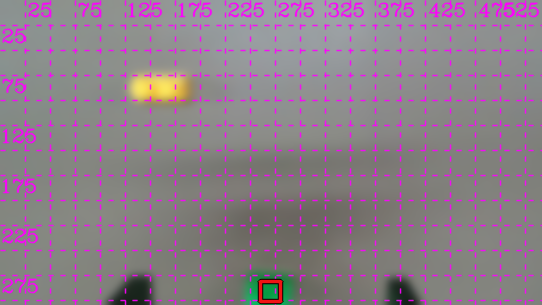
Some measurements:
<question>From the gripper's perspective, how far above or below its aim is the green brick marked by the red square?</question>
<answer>Down 18.3 centimeters</answer>
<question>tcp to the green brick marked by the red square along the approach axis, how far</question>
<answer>36.5 centimeters</answer>
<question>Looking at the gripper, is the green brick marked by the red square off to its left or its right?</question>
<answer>Left</answer>
